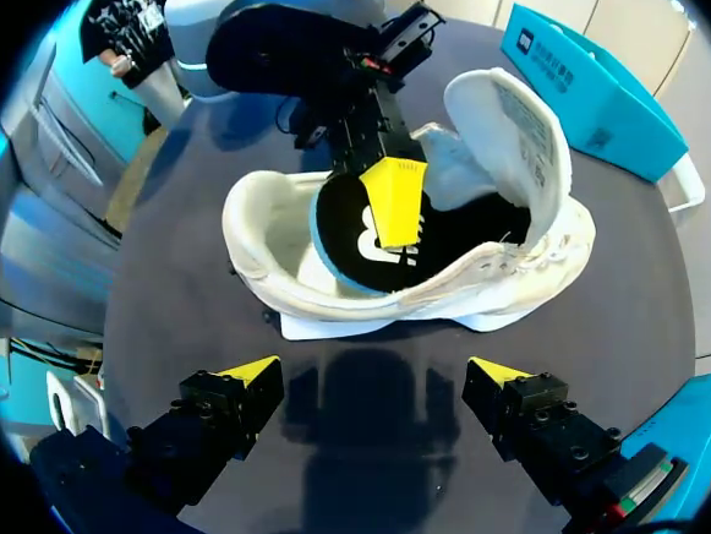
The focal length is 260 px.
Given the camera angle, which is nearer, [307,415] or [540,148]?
[540,148]

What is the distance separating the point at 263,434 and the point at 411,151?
0.738ft

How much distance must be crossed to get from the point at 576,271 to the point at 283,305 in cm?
21.1

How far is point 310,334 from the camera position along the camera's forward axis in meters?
0.189

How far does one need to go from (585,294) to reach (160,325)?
1.443ft

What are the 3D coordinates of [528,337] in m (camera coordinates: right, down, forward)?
(0.148, 0.061, 0.180)

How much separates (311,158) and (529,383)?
26.6 centimetres

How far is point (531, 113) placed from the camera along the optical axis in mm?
60

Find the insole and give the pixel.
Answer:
(446,249)

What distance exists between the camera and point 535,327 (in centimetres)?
18.2

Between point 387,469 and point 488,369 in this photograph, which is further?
point 387,469

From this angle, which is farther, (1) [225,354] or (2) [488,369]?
(1) [225,354]

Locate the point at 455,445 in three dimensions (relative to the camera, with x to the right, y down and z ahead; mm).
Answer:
(77, 142, 158)

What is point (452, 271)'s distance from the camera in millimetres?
93

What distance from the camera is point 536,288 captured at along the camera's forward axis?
0.144m

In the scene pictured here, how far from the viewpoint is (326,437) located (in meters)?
0.169

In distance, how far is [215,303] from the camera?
210 mm

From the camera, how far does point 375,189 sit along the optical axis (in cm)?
10.7
